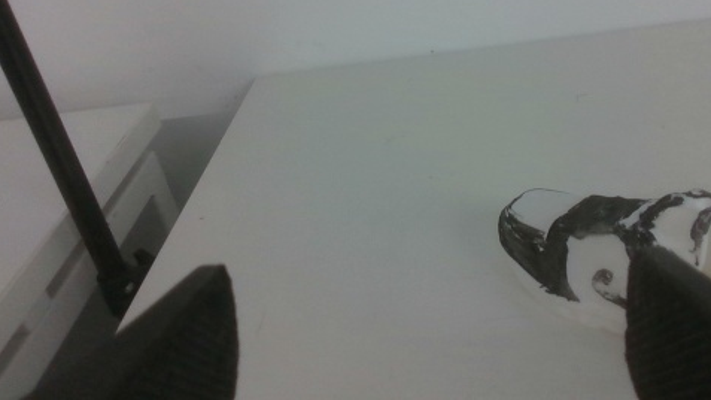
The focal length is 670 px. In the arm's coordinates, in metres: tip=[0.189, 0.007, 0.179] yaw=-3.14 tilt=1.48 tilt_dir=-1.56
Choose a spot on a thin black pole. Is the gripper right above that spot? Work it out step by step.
Thin black pole: pixel (40, 118)
Spot straight below the gripper: below the image
Offset right in the image ≈ -0.255 m
Offset up in the image ≈ 0.302 m
Image right, in the arm's axes = (cos(yaw), sin(yaw)) = (cos(-3.14), sin(-3.14)) = (-1.000, -0.002)
Image up, in the arm's axes = (-sin(yaw), cos(yaw)) = (0.002, -1.000)
Move = offset right × image right + offset up × image up = -0.255 × (-1.000, -0.002) + 0.302 × (0.002, -1.000) = (0.256, -0.301) m
New position = tip + move = (0.189, 0.007) + (0.256, -0.301) = (0.445, -0.294) m
Length of the move = √(0.256² + (-0.301)²) = 0.395 m
Lined up (within 0.02 m)? 0.395 ≥ 0.02, so no
